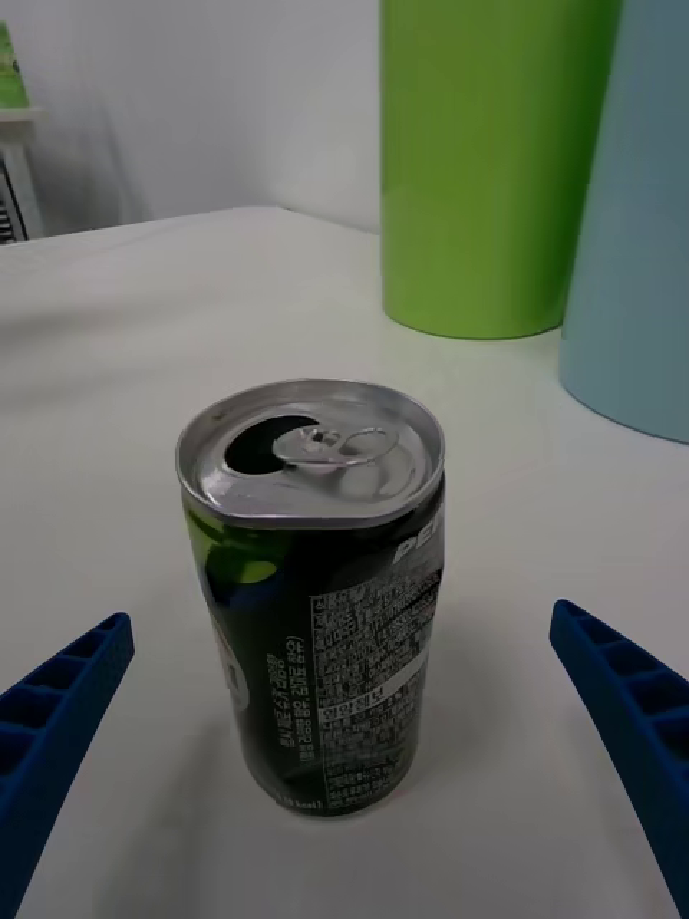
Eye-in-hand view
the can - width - 2.0 inches
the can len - 4.4 inches
